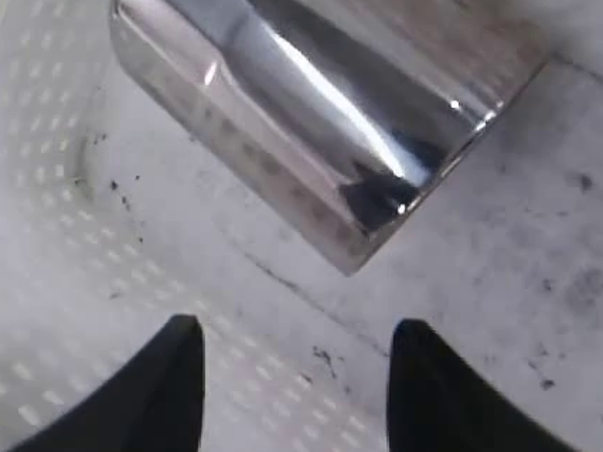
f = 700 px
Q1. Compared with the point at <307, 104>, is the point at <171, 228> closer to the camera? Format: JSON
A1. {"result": false}

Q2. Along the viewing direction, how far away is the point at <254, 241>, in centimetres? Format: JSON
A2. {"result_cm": 21.0}

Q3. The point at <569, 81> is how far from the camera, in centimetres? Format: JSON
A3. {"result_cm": 17.2}

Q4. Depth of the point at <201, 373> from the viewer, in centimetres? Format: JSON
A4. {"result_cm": 11.4}

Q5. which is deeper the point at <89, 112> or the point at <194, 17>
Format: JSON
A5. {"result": "point at <89, 112>"}

